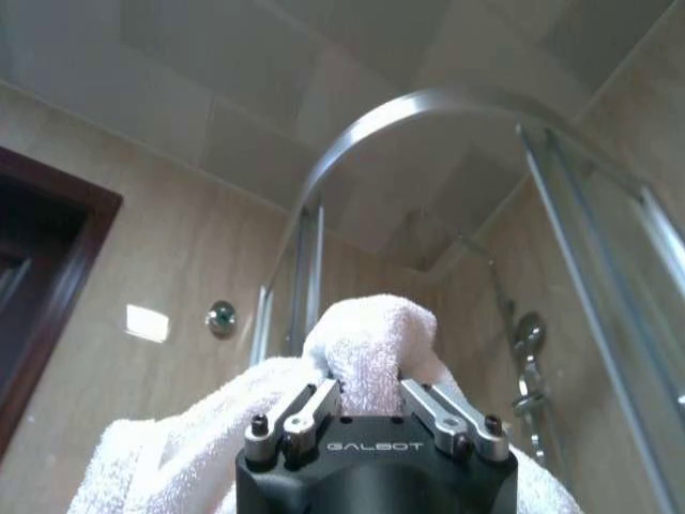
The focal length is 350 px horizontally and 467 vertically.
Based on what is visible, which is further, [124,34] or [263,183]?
[263,183]

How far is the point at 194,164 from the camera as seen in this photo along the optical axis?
1486 millimetres

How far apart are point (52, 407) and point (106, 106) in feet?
2.816

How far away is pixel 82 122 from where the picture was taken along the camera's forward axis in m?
1.382

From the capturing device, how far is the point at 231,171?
1487 mm

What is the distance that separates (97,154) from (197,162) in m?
0.363

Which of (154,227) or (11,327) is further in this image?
(154,227)

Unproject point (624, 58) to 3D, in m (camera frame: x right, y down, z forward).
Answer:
(0.873, -0.475, 1.098)

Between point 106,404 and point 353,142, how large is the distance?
35.86 inches

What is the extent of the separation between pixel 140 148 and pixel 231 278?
0.584 meters

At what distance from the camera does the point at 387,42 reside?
1.119 metres

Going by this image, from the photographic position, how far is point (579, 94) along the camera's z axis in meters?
1.182

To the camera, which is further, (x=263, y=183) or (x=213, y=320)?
(x=263, y=183)

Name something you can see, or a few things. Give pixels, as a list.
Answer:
- thick white terry towel (370, 348)

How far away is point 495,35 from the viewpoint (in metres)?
1.089

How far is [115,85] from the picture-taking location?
128.8cm

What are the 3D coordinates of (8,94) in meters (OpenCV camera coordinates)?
(-1.277, -0.460, 1.297)

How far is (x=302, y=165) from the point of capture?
142.1 cm
